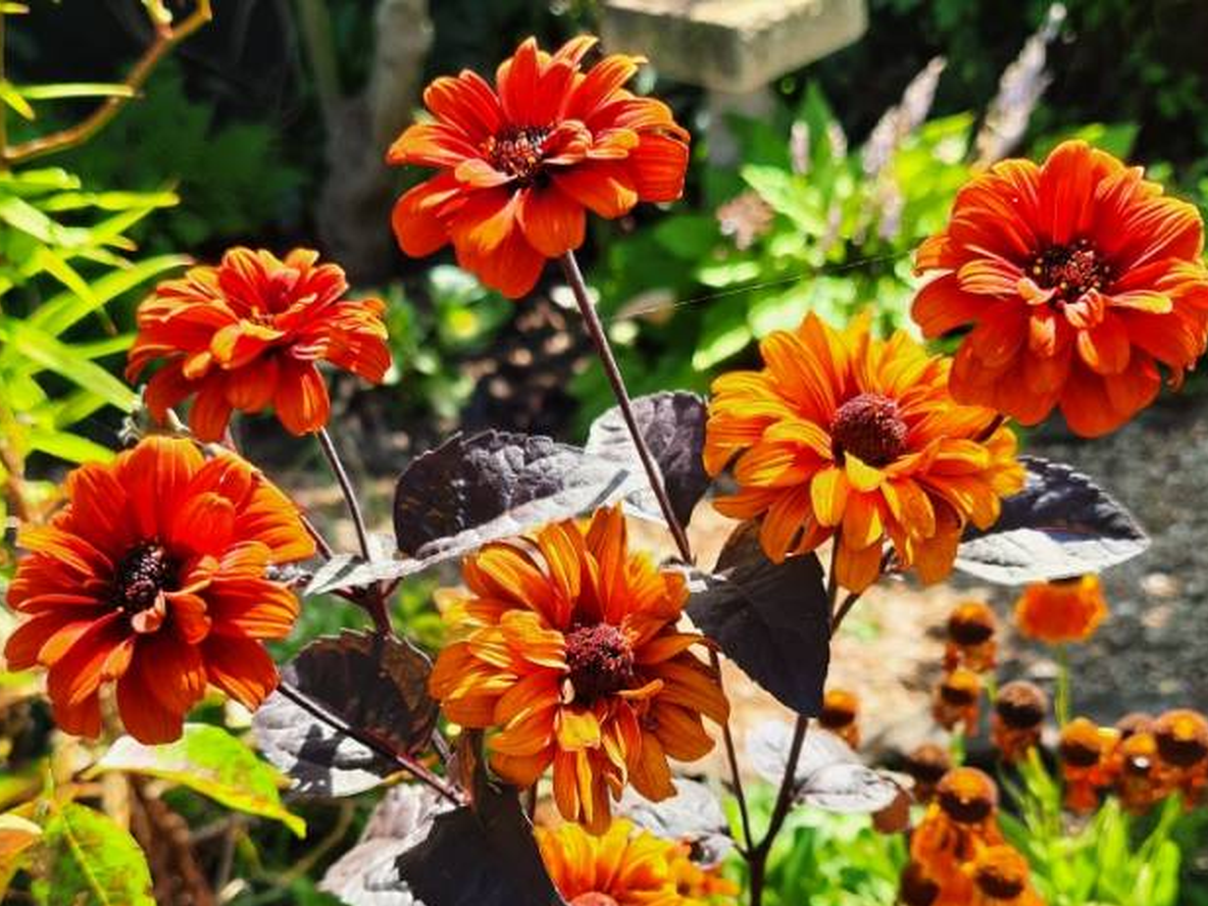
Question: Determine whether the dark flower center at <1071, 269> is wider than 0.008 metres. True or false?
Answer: true

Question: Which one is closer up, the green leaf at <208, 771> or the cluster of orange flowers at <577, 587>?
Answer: cluster of orange flowers

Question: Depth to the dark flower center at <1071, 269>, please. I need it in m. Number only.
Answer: 0.503

